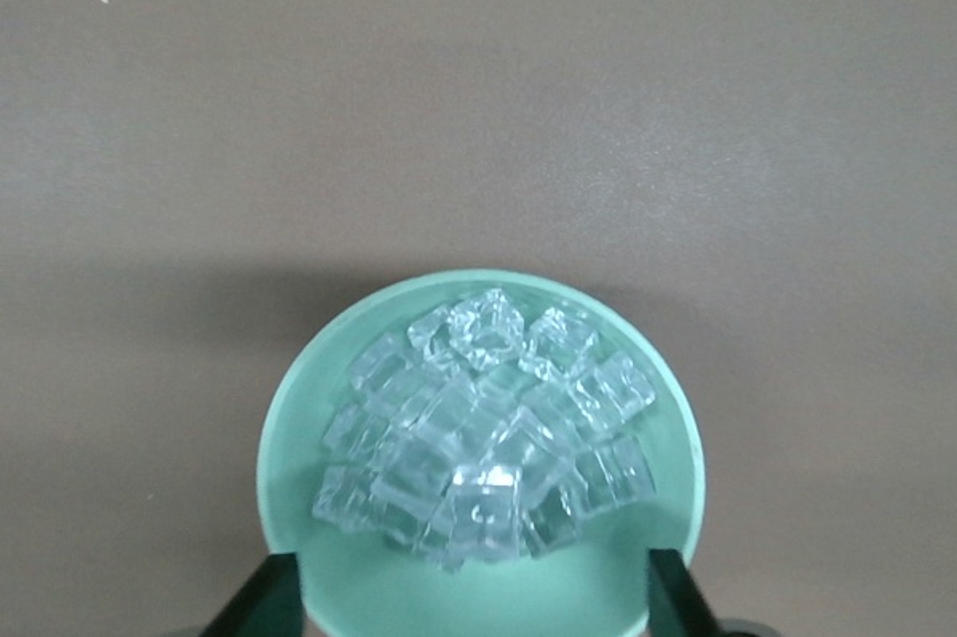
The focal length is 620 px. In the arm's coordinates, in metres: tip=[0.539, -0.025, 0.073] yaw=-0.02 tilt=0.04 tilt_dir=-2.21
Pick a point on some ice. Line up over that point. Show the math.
Ice: pixel (481, 443)
Where the gripper would land: (485, 491)
Offset right in the picture ≈ 0.000 m
Offset up in the picture ≈ 0.018 m
Picture right, in the arm's axes = (cos(yaw), sin(yaw)) = (cos(-0.02), sin(-0.02)) = (1.000, -0.020)
Picture up, in the arm's axes = (-sin(yaw), cos(yaw)) = (0.020, 1.000)
Move = offset right × picture right + offset up × picture up = 0.000 × (1.000, -0.020) + 0.018 × (0.020, 1.000) = (0.000, 0.018) m
New position = tip + move = (0.539, -0.025) + (0.000, 0.018) = (0.539, -0.007) m
Distance to move = √(0.000² + 0.018²) = 0.018 m
Already lined up (within 0.02 m)? 0.018 < 0.02, so yes
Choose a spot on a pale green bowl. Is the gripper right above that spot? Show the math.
Pale green bowl: pixel (481, 625)
Where the gripper would land: (485, 491)
Offset right in the picture ≈ -0.001 m
Offset up in the picture ≈ -0.043 m
Picture right, in the arm's axes = (cos(yaw), sin(yaw)) = (cos(-0.02), sin(-0.02)) = (1.000, -0.020)
Picture up, in the arm's axes = (-sin(yaw), cos(yaw)) = (0.020, 1.000)
Move = offset right × picture right + offset up × picture up = -0.001 × (1.000, -0.020) + (-0.043) × (0.020, 1.000) = (-0.002, -0.043) m
New position = tip + move = (0.539, -0.025) + (-0.002, -0.043) = (0.537, -0.068) m
Distance to move = √((-0.002)² + (-0.043)²) = 0.043 m
Lined up (within 0.02 m)? 0.043 ≥ 0.02, so no
